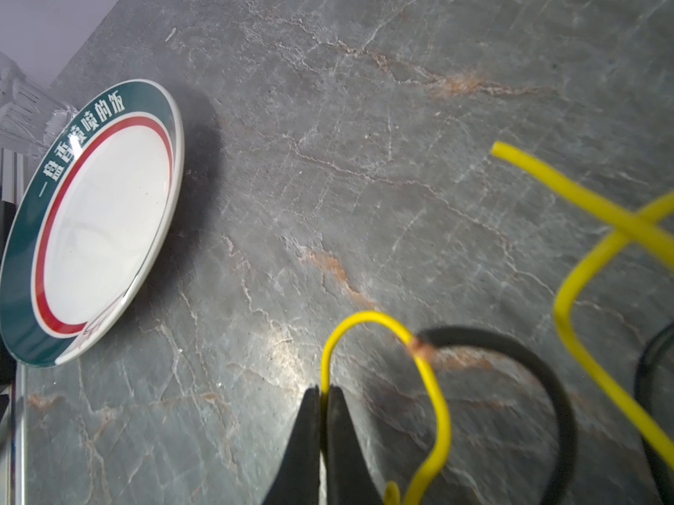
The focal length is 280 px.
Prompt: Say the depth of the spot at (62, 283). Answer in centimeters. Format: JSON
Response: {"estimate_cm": 20.6}

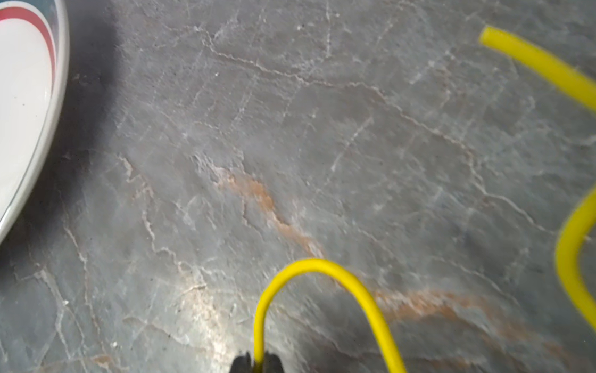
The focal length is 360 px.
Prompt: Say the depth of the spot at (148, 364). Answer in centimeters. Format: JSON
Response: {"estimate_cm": 13.1}

